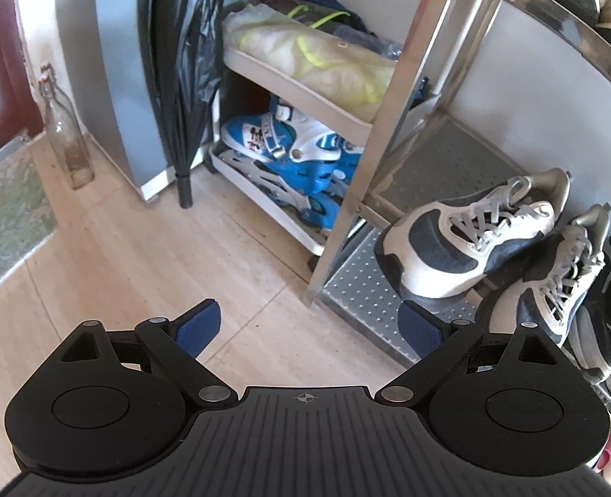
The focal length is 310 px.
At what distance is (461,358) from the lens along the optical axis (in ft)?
0.243

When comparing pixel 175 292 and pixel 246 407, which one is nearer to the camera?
pixel 246 407

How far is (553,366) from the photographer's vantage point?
60mm

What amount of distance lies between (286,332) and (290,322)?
2.2cm

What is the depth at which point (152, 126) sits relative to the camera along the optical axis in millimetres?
508

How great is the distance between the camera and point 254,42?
0.376m

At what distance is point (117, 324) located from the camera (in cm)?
50.7

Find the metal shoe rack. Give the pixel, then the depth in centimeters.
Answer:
(439,175), 38.2 centimeters

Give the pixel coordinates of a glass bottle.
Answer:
(66, 138)

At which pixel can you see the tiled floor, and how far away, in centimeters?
(137, 263), 58.0 centimeters

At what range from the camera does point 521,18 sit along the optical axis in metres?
0.275

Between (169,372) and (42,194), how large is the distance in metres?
0.875

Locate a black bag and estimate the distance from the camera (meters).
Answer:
(178, 55), 0.356 meters

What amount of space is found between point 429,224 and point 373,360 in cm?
42.0

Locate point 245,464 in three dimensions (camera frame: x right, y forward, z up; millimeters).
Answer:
(-10, 43, -37)

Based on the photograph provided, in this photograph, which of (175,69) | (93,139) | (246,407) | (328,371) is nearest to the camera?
(246,407)

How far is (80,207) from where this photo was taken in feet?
2.014

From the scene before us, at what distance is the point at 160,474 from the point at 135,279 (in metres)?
0.615

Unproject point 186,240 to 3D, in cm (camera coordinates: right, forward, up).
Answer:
(-25.1, 62.9, 1.5)

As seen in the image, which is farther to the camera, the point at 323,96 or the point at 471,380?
the point at 323,96

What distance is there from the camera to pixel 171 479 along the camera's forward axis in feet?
0.121
